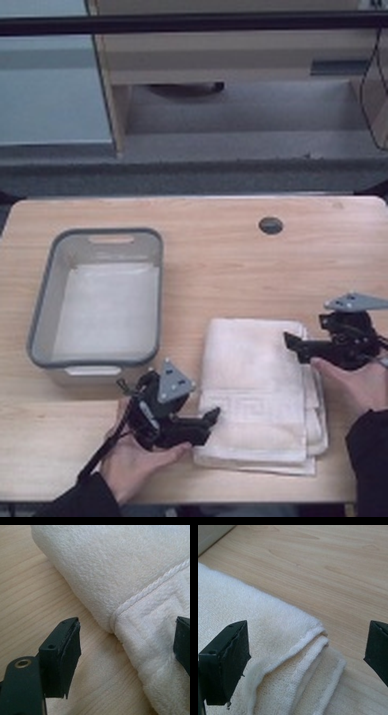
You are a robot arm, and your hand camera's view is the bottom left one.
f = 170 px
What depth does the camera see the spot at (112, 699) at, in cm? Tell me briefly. The camera is 11.5 cm from the spot at (112, 699).
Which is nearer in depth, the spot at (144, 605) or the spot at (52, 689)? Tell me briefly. The spot at (52, 689), by the look of it.
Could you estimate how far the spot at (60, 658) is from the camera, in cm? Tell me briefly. About 7.2 cm.
